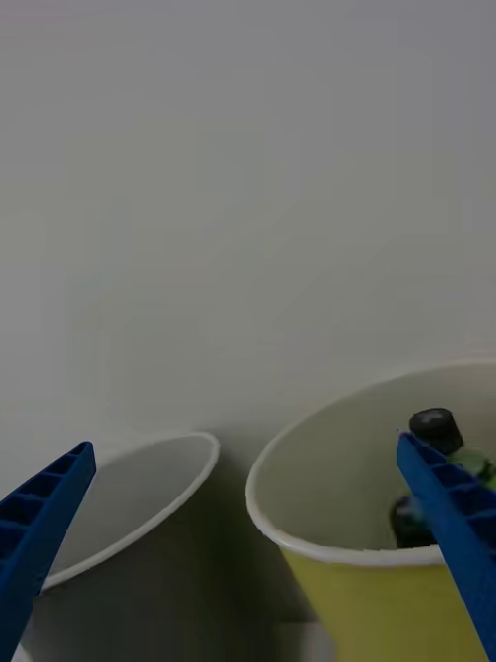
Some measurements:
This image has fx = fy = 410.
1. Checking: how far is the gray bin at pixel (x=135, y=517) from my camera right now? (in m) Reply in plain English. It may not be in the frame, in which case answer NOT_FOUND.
I'd estimate 0.40m.
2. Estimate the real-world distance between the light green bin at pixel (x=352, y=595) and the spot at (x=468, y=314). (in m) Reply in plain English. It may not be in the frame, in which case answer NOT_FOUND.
Straight line: 0.20m.
